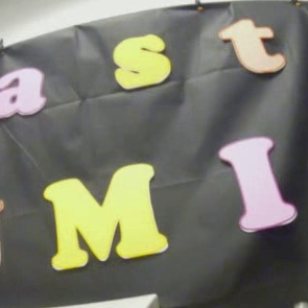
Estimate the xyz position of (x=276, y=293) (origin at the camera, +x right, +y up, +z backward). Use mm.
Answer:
(337, -413, -785)

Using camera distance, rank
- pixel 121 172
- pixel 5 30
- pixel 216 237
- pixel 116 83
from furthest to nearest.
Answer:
pixel 5 30 → pixel 116 83 → pixel 121 172 → pixel 216 237

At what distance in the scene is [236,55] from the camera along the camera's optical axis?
1.076 m

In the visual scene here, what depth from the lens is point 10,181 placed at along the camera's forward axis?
997 millimetres

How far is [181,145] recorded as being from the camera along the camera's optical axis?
0.985 m

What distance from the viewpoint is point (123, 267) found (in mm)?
865

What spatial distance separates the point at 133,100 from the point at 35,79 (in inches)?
15.11

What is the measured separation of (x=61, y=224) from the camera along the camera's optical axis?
36.60 inches

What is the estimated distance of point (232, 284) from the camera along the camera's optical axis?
0.801m

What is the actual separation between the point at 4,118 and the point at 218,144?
718 millimetres

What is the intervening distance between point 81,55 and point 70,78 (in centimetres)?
10.7

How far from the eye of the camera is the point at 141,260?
2.851ft

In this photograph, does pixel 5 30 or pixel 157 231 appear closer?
pixel 157 231

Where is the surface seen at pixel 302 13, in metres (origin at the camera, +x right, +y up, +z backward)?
(0.558, 0.675, -1.136)

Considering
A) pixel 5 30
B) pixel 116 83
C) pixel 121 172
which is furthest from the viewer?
pixel 5 30

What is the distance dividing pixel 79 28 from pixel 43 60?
0.196 m

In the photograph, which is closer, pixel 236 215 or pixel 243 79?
pixel 236 215

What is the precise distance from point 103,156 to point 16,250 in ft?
1.368

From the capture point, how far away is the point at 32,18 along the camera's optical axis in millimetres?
1734

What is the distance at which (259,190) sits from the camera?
89.0 cm

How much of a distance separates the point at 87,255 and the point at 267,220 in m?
0.518

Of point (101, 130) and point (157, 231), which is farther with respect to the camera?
point (101, 130)

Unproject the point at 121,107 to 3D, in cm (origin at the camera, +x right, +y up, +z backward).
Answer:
(-10.0, 17.2, -105.2)
